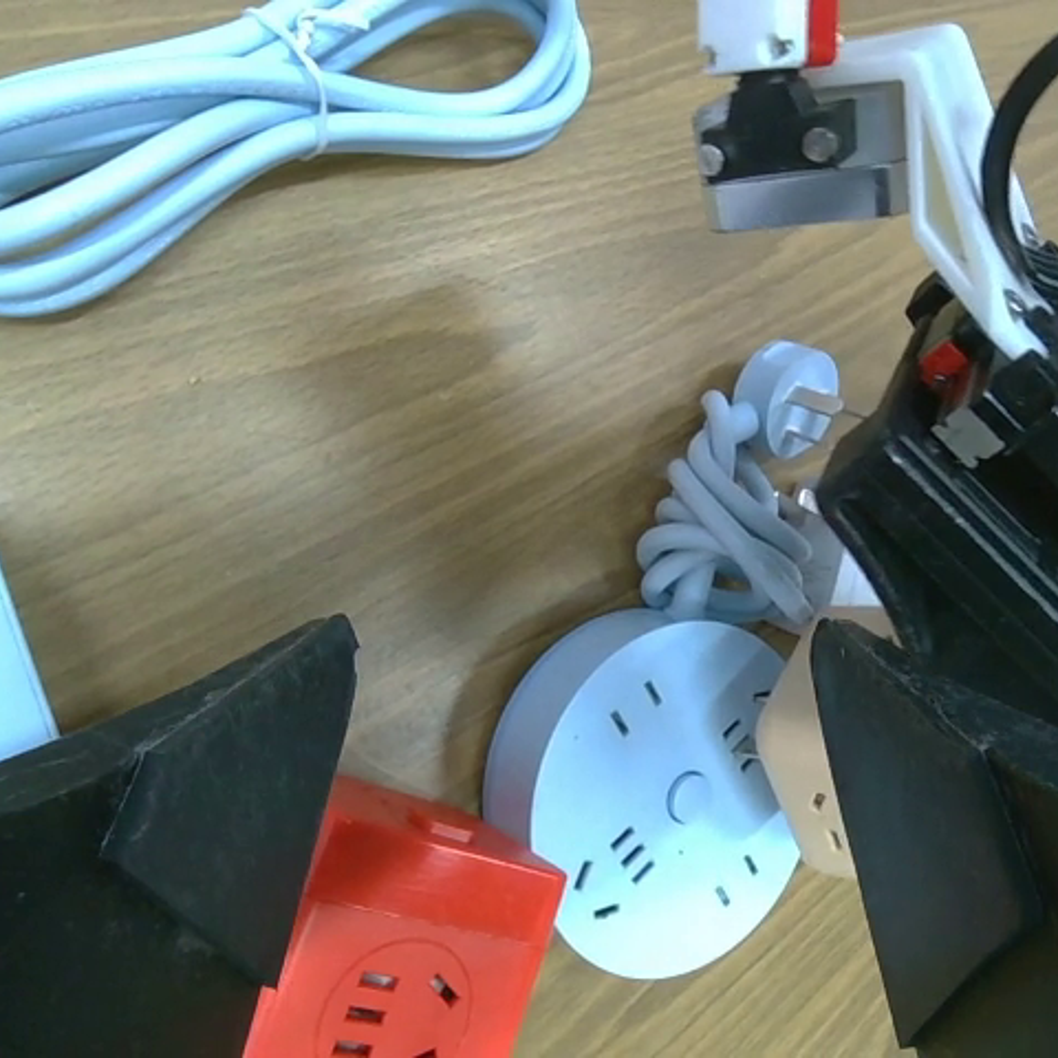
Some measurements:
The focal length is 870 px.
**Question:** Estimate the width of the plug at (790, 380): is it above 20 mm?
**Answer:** yep

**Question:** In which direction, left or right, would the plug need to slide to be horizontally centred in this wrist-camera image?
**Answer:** left

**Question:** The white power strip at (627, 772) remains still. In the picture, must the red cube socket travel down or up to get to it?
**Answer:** up

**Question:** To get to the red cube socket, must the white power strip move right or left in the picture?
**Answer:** left

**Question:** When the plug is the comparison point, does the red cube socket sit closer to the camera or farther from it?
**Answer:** closer

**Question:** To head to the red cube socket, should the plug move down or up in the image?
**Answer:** down

